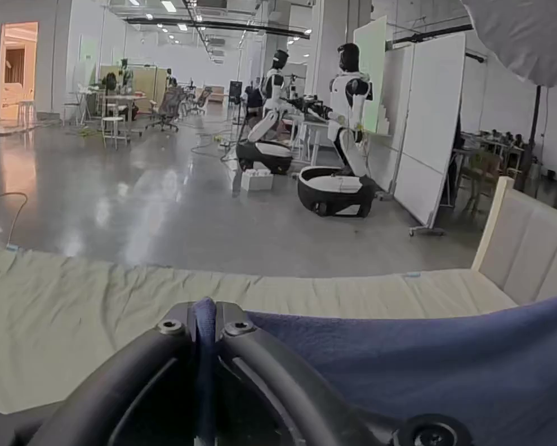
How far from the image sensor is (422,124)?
3018 mm

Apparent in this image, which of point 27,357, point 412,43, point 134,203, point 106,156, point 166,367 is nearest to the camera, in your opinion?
point 166,367

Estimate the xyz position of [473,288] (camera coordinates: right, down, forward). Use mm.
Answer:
(741, 268, 1083)

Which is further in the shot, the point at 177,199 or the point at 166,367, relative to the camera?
the point at 177,199

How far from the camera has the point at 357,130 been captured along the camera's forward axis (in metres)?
2.76

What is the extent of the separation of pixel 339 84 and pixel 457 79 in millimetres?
1070

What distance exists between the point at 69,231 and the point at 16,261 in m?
1.34

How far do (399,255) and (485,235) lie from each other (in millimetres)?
1231

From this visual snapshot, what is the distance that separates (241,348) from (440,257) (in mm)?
2755

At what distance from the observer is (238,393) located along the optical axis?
84mm

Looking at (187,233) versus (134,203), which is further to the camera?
(134,203)

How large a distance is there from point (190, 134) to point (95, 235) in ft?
13.77

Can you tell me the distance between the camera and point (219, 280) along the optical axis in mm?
953

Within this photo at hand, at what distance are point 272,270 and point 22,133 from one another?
522.6cm

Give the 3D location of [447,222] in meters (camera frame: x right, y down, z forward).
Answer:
(1.860, 0.061, 3.286)

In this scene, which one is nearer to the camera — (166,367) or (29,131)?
(166,367)

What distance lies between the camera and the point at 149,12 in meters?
5.82

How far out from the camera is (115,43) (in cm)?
557.7

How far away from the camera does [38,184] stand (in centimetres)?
252.0

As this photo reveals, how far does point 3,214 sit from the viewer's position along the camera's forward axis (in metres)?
1.83

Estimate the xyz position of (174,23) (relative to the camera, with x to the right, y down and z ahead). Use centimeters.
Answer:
(-214.6, -437.4, 584.4)

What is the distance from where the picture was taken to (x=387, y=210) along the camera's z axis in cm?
335.1

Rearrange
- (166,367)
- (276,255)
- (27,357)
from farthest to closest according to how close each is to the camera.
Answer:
1. (276,255)
2. (27,357)
3. (166,367)
